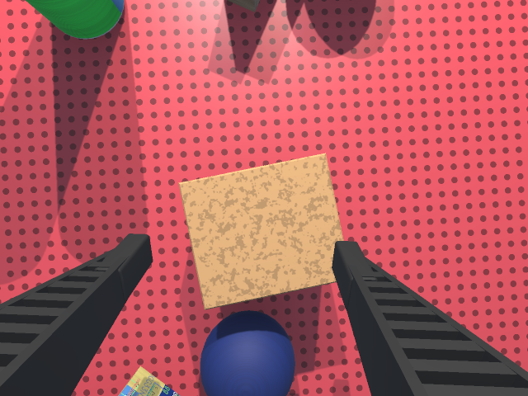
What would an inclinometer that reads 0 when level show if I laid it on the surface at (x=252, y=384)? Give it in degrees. 10°
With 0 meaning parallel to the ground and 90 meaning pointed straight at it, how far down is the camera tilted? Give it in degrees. 89°
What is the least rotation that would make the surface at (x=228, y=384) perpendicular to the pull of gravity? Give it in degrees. 22°
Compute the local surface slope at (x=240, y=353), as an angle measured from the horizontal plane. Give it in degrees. 36°
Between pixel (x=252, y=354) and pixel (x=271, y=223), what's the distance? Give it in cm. 7.1 cm
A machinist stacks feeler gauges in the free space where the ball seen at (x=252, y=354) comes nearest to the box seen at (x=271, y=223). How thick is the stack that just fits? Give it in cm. 1.8 cm
